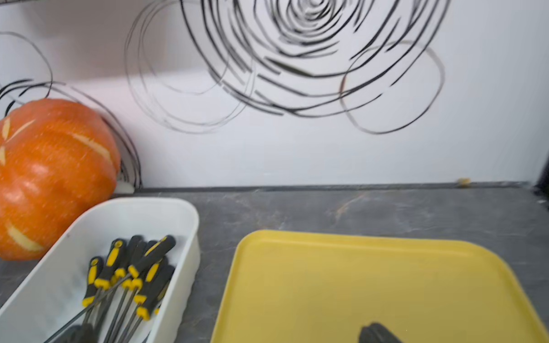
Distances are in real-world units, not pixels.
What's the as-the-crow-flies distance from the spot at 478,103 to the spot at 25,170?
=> roughly 56.9 cm
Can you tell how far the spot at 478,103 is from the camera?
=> 43.7 cm or so.
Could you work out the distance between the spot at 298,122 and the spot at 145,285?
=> About 29.3 cm.
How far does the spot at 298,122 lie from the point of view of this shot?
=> That's 46.3 cm.
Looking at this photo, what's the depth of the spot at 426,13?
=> 39.1 cm, roughly.
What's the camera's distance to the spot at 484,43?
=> 40.3 cm, roughly.
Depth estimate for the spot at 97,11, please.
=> The camera is 39.9 cm from the spot at 97,11.
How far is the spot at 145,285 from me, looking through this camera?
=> About 33.5 cm.
